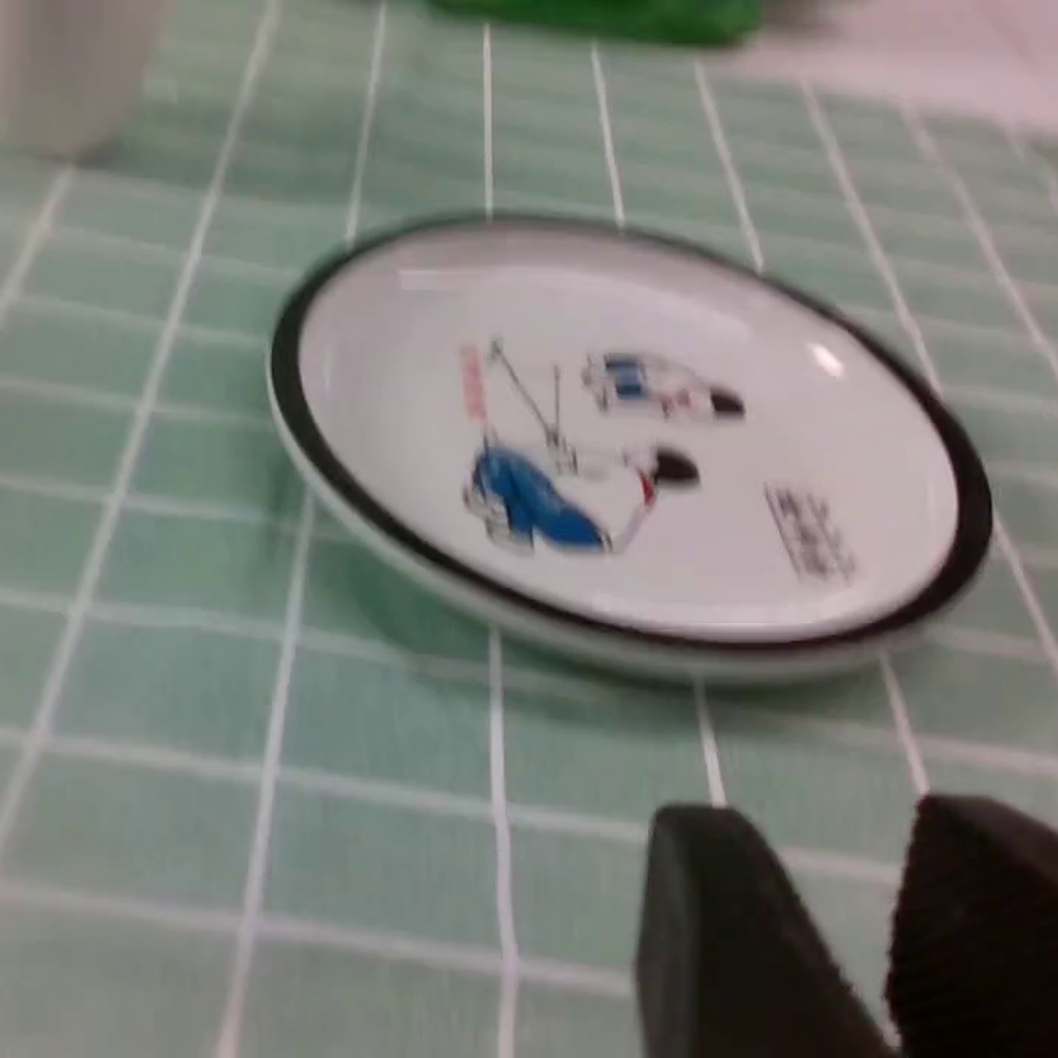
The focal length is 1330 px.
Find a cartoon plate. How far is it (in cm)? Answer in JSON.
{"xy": [628, 426], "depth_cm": 37.3}
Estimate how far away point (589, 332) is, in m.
0.40
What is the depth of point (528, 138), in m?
0.51
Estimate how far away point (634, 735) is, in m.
0.30
